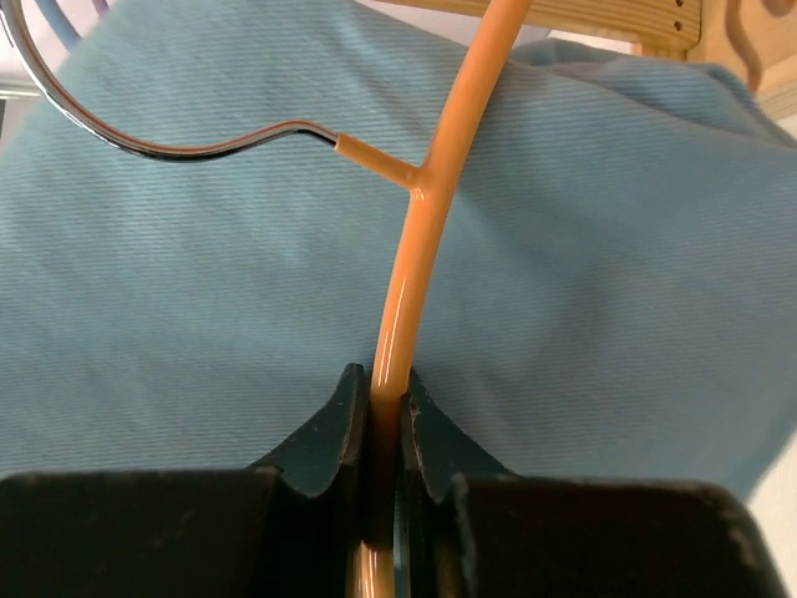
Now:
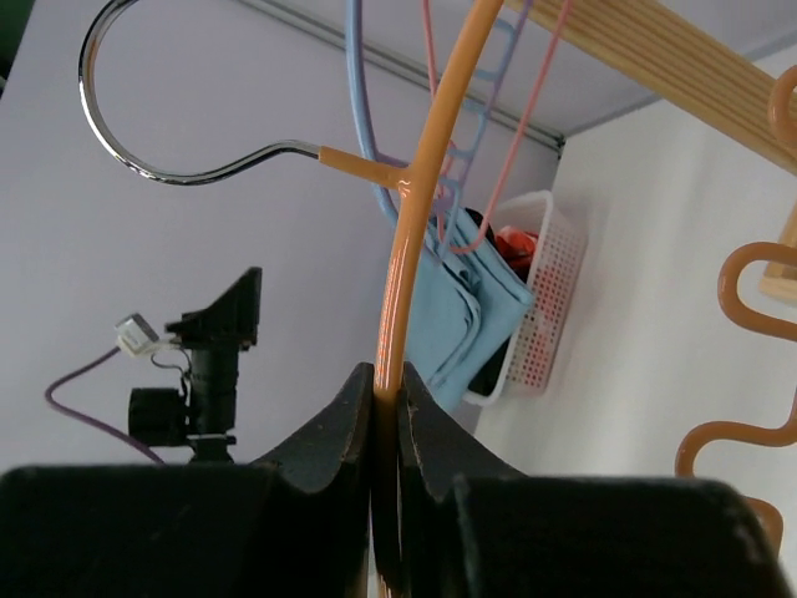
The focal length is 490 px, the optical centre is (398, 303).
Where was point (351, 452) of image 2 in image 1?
on the gripper
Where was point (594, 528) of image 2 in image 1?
on the gripper
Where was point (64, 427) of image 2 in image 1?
hidden
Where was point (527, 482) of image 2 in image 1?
on the gripper
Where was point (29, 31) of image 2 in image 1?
out of view
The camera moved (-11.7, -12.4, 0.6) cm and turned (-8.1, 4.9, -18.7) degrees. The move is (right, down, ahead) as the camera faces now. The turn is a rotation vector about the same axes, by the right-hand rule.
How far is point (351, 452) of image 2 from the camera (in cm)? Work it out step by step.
In image 1: it moves with the camera, so can't triangulate
Estimated depth ≈ 8.4 cm
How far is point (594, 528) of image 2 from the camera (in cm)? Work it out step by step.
In image 1: it moves with the camera, so can't triangulate
Estimated depth ≈ 3.2 cm
